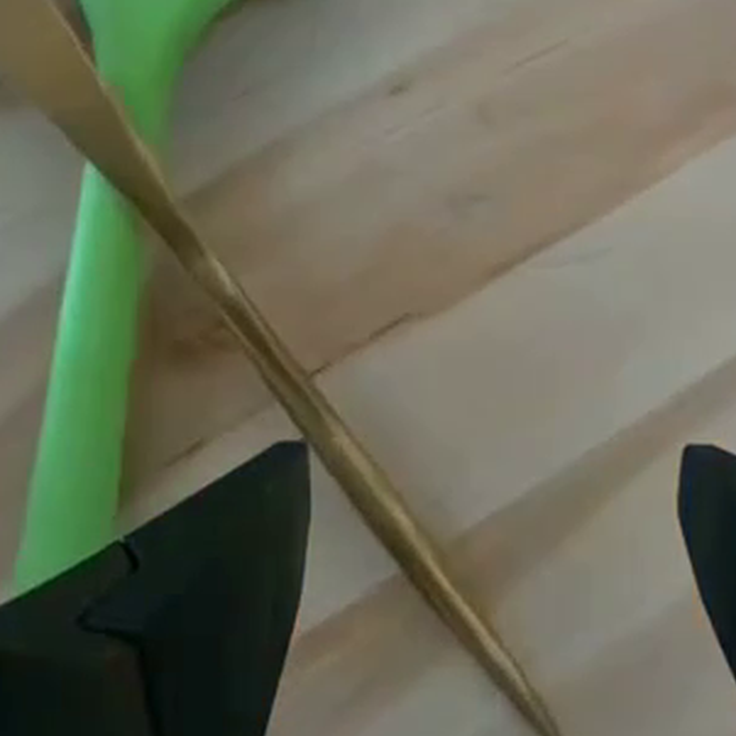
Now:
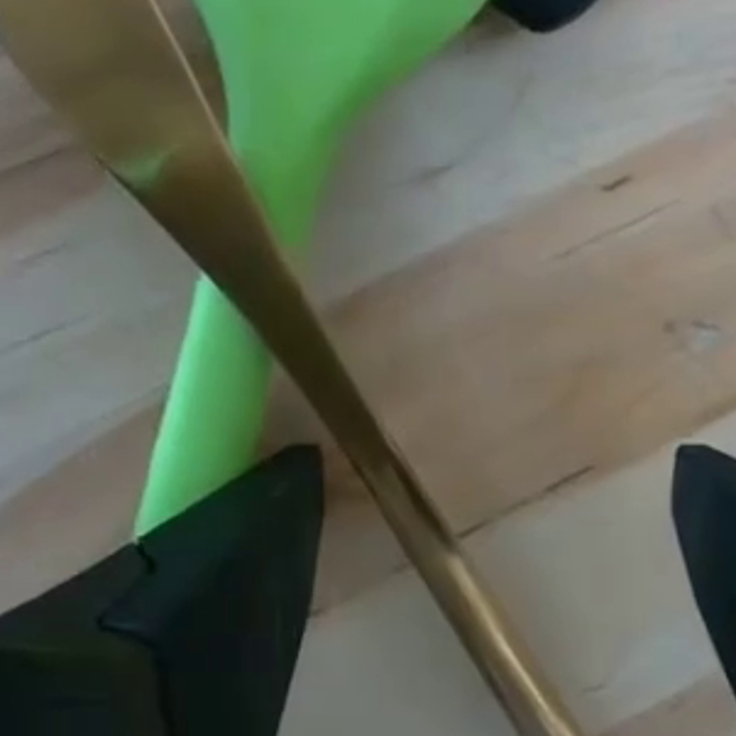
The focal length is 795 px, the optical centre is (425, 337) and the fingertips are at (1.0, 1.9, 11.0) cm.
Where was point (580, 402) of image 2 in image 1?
[393, 263]
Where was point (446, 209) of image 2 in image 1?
[268, 116]
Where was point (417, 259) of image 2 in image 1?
[251, 156]
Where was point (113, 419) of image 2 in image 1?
[22, 285]
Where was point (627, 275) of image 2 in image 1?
[416, 161]
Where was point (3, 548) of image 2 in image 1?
out of view
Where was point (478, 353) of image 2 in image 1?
[306, 228]
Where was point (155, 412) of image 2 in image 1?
[57, 285]
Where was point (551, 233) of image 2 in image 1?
[352, 130]
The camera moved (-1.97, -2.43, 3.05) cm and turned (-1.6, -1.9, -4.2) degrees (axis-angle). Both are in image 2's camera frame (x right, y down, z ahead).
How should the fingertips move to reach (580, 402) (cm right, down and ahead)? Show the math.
Same point in image 1: (393, 263)
Lens distortion: small
Without the rotation = (393, 263) rotated by (1.6, 1.9, 4.2) degrees = (426, 239)
Parallax in y = 239 - 402 = -163 px
Pixels from centre = 239 - 337 = -98 px
Depth = (focal length * move down - pixels from centre * move ahead) / parallax = (795 * (-2.43) - (-98) * 3.05) / (-163) = (-1931.85 - (-298.9)) / (-163) = -1632.95 / (-163) = 10.0 cm
Right of the camera = (x - centre x) * depth / focal length = (580 - 425) * 10.0 / 795 = 1.9 cm
Down from the camera = (y - centre y) * depth / focal length = (402 - 337) * 10.0 / 795 = 0.8 cm
Offset = (right, down, depth) - fingertips = (1.9, 0.8, 10.0) - (1.0, 1.9, 11.0) = (0.9, -1.1, -1.0) cm
Would closing now pinch that exact spot? maybe
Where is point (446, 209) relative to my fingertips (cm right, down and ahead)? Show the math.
Same point in image 1: (268, 116)
Lens distortion: small
Without the rotation = (268, 116) rotated by (1.6, 1.9, 4.2) degrees = (311, 83)
Parallax in x = 311 - 446 = -135 px
Pixels from centre = 311 - 425 = -114 px
Depth = (focal length * move right - pixels from centre * move ahead) / parallax = (795 * (-1.97) - (-114) * 3.05) / (-135) = (-1566.15 - (-347.7)) / (-135) = -1218.45 / (-135) = 9.0 cm
Right of the camera = (x - centre x) * depth / focal length = (446 - 425) * 9.0 / 795 = 0.2 cm
Down from the camera = (y - centre y) * depth / focal length = (209 - 337) * 9.0 / 795 = -1.4 cm
Offset = (right, down, depth) - fingertips = (0.2, -1.4, 9.0) - (1.0, 1.9, 11.0) = (-0.8, -3.3, -2.0) cm
Would closing now pinch that exact spot? no
